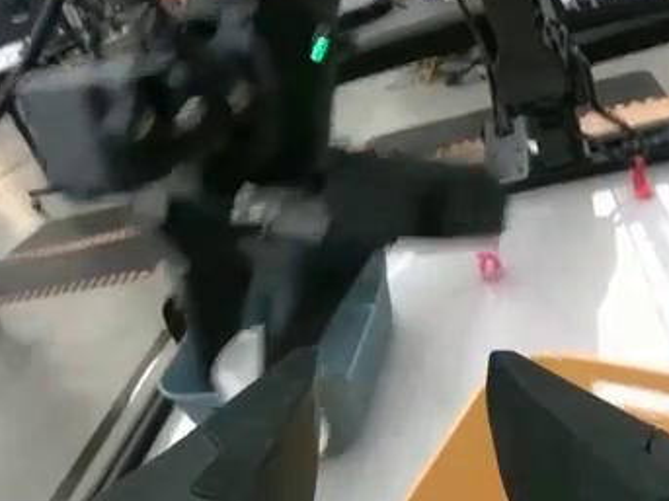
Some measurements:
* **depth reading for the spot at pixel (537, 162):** 70.7 cm
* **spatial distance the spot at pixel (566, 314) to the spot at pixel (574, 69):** 26.7 cm
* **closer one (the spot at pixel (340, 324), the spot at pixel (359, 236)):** the spot at pixel (359, 236)
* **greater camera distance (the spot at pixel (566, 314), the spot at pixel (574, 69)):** the spot at pixel (574, 69)
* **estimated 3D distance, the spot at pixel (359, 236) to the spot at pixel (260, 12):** 8.3 cm
